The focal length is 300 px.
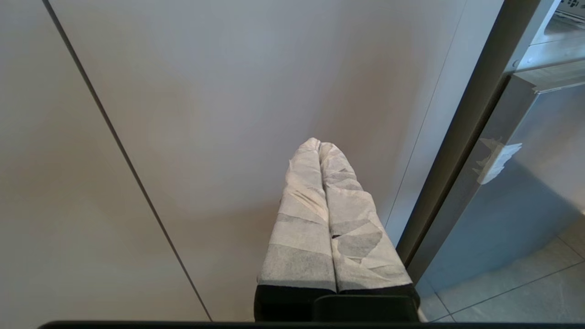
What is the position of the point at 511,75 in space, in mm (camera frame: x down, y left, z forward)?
(-144, -345, 462)

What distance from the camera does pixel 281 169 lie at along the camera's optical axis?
0.474 m

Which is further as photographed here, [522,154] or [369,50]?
[522,154]

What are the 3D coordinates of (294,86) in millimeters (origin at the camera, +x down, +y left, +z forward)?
(-104, -3, 382)

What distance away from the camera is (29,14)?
0.252 metres

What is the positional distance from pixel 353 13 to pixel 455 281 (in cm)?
95.8

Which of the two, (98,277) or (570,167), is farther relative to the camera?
(570,167)

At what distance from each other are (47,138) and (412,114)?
50.0 centimetres

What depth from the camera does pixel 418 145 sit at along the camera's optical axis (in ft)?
1.827

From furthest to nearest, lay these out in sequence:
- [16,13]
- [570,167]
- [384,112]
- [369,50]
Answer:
[570,167] → [384,112] → [369,50] → [16,13]

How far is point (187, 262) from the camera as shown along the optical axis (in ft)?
1.855

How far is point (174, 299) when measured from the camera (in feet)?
2.102

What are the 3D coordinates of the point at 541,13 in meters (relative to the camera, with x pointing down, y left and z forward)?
(-0.216, -0.351, 0.414)

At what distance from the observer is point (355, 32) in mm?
359

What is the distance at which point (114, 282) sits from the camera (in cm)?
53.5

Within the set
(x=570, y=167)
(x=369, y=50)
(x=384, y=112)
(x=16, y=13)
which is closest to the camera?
(x=16, y=13)

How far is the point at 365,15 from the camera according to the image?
1.142ft

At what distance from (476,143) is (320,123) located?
32.6 cm

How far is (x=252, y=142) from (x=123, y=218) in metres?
0.225

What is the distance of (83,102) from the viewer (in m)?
0.312

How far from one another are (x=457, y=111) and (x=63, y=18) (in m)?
0.595

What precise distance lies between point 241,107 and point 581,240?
142.5 cm

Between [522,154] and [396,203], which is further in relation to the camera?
[396,203]
